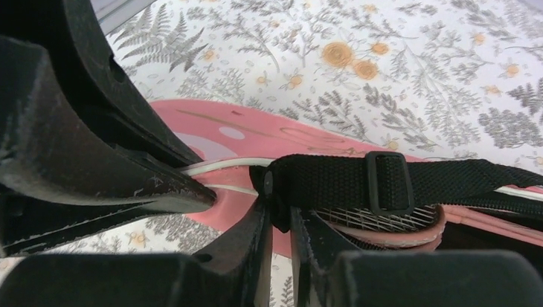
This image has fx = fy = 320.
Find the depth of the spot at pixel [286, 34].
Answer: around 42.0 cm
What's the depth of the spot at pixel [297, 212] in this frame?
Answer: around 11.4 cm
Which has the lower depth value, the spot at pixel [440, 74] or the spot at pixel [321, 184]?
Answer: the spot at pixel [321, 184]
